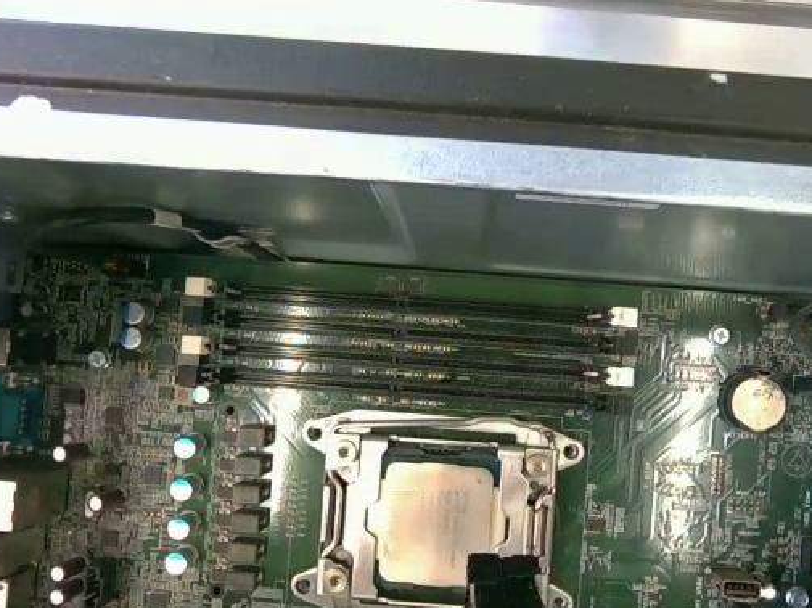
Operator: I'm curious how wide the coin battery located at (751,401) is.
Robot: 0.9 in
Operator: Estimate how far from the lens the cpu cover located at (336,509) is.
Robot: 9.0 in
Operator: Can you measure the cpu cover located at (336,509) to the coin battery located at (751,401)?
Robot: 6.1 in
